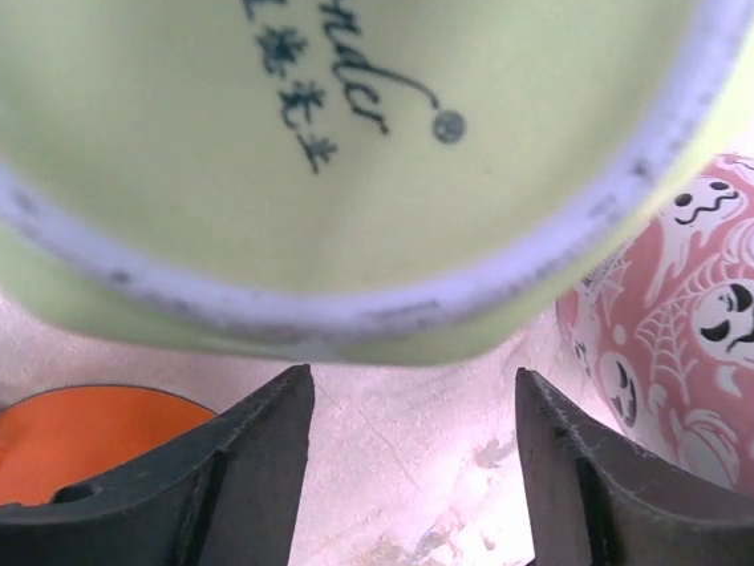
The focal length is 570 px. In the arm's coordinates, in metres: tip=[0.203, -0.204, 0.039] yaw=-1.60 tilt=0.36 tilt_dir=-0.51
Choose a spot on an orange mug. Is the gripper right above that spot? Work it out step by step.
Orange mug: pixel (77, 429)
Spot straight below the gripper: (399, 310)
Offset right in the image ≈ -0.091 m
Offset up in the image ≈ -0.017 m
Image right, in the arm's axes = (cos(yaw), sin(yaw)) = (cos(-1.60), sin(-1.60)) = (-0.029, -1.000)
Image up, in the arm's axes = (-sin(yaw), cos(yaw)) = (1.000, -0.029)
Move = offset right × image right + offset up × image up = -0.091 × (-0.029, -1.000) + (-0.017) × (1.000, -0.029) = (-0.014, 0.091) m
New position = tip + move = (0.203, -0.204) + (-0.014, 0.091) = (0.189, -0.113) m
Length of the move = √((-0.014)² + 0.091²) = 0.092 m
Lined up (within 0.02 m)? 0.092 ≥ 0.02, so no
